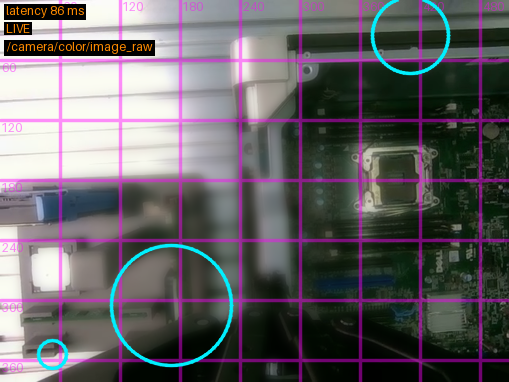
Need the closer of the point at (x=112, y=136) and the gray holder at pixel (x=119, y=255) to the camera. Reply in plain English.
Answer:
Closer: the gray holder at pixel (x=119, y=255)
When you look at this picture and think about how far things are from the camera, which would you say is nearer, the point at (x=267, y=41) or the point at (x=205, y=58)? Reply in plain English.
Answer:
That would be the point at (x=267, y=41).
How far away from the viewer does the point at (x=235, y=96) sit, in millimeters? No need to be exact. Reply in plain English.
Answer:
Depth: 237 millimetres.
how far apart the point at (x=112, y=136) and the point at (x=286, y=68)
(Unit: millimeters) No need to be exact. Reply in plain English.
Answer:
I get 251 millimetres.
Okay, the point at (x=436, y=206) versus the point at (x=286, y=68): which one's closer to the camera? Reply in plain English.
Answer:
That would be the point at (x=286, y=68).
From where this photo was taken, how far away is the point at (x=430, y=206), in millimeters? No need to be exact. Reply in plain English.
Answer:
Close to 361 millimetres.
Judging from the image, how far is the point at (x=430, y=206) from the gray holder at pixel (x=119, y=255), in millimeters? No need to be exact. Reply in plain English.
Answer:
About 335 millimetres, straight-line.
